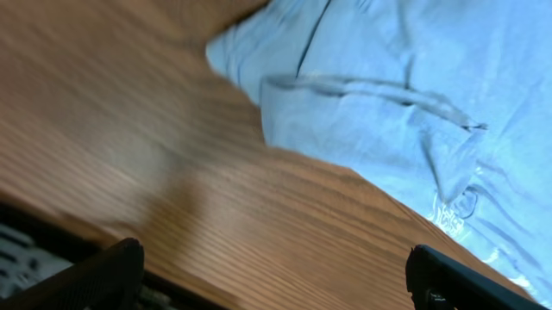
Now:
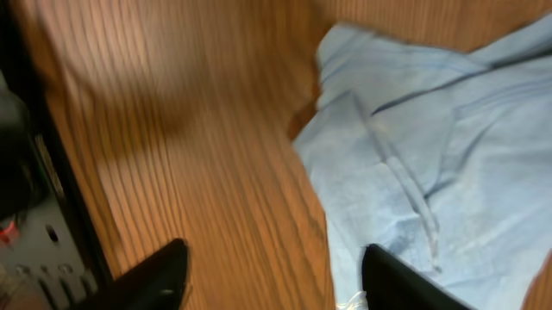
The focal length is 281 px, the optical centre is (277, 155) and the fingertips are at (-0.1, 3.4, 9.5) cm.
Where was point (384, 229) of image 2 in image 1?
[401, 137]
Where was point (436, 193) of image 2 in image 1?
[411, 76]
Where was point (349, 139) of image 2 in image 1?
[299, 105]
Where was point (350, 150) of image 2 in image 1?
[309, 110]
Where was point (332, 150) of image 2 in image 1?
[296, 123]
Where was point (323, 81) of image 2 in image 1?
[239, 85]
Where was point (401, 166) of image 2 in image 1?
[362, 84]
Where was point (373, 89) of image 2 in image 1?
[277, 60]
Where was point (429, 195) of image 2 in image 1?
[408, 83]
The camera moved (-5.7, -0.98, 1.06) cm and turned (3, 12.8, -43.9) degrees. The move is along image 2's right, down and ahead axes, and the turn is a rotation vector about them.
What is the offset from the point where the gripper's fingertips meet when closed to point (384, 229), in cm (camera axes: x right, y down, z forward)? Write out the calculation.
Match in image 1: (401, 137)
Lens distortion: small
Corrected for the turn = (401, 137) rotated by (-3, -12.8, 43.9) degrees = (312, 215)
Shift in x = 312 - 384 = -72 px
Pixels from centre = 312 - 277 = 35 px
Depth = (focal length * move right - pixels from centre * move ahead) / shift = (281 * (-5.7) - 35 * 1.06) / (-72) = (-1601.7 - 37.1) / (-72) = -1638.8 / (-72) = 22.8 cm
Right of the camera = (x - centre x) * depth / focal length = (384 - 277) * 22.8 / 281 = 8.7 cm
Down from the camera = (y - centre y) * depth / focal length = (229 - 155) * 22.8 / 281 = 6.0 cm
From the fingertips = (right, down, depth) - fingertips = (8.7, 6.0, 22.8) - (-0.1, 3.4, 9.5) = (8.8, 2.6, 13.3) cm
Would closing now pinch that exact spot? no
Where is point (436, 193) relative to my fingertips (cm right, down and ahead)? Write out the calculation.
Match in image 1: (411, 76)
Lens distortion: small
Corrected for the turn = (411, 76) rotated by (-3, -12.8, 43.9) degrees = (355, 179)
Shift in x = 355 - 436 = -81 px
Pixels from centre = 355 - 277 = 78 px
Depth = (focal length * move right - pixels from centre * move ahead) / shift = (281 * (-5.7) - 78 * 1.06) / (-81) = (-1601.7 - 82.68) / (-81) = -1684.38 / (-81) = 20.8 cm
Right of the camera = (x - centre x) * depth / focal length = (436 - 277) * 20.8 / 281 = 11.8 cm
Down from the camera = (y - centre y) * depth / focal length = (193 - 155) * 20.8 / 281 = 2.8 cm
From the fingertips = (right, down, depth) - fingertips = (11.8, 2.8, 20.8) - (-0.1, 3.4, 9.5) = (11.9, -0.6, 11.3) cm
Would closing now pinch that exact spot? no
